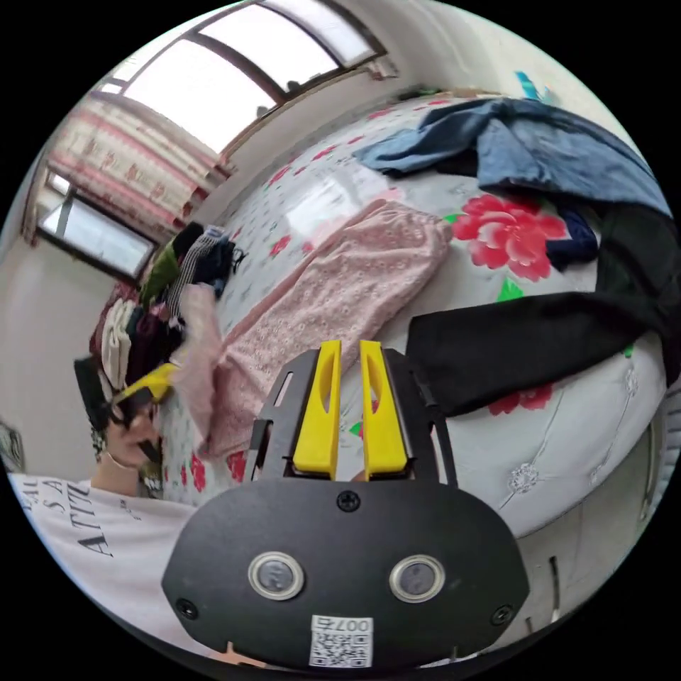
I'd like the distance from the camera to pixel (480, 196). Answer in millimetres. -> 287 mm
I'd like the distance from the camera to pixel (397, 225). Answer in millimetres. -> 283 mm
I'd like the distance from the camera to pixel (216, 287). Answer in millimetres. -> 743 mm
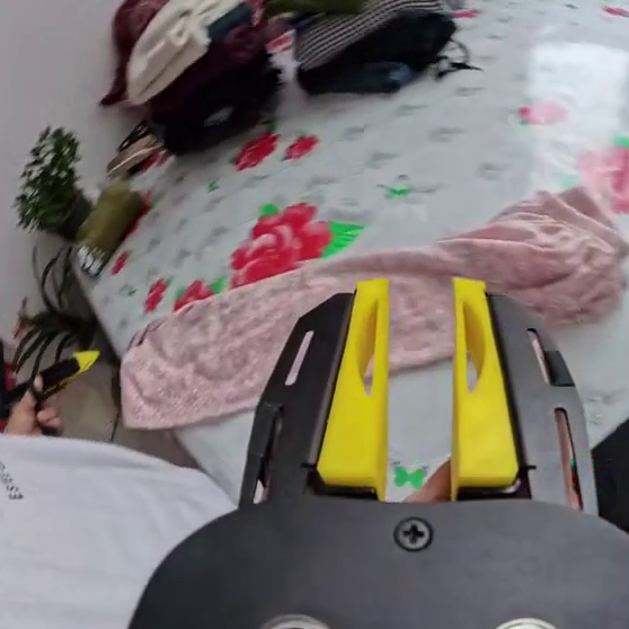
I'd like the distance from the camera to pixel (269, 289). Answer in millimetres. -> 553 mm
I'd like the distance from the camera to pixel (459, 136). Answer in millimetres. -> 492 mm
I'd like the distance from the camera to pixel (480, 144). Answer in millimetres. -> 460 mm
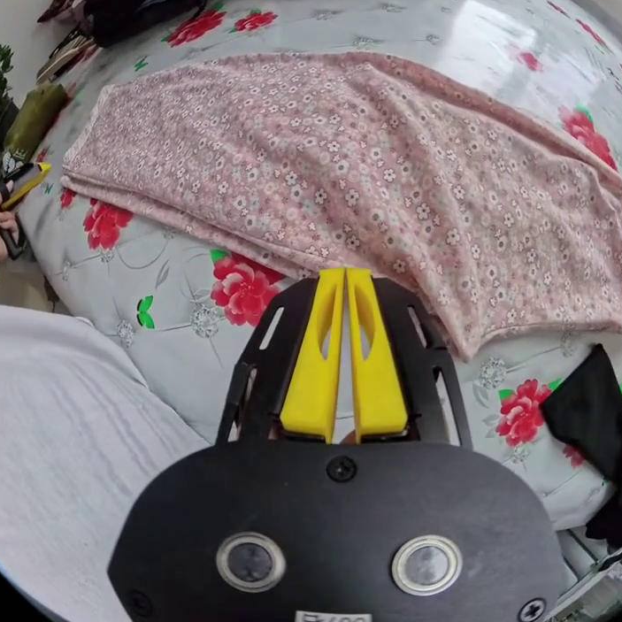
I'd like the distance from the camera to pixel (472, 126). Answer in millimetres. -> 209 mm
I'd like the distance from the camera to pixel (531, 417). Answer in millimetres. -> 235 mm
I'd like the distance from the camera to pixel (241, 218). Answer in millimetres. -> 266 mm
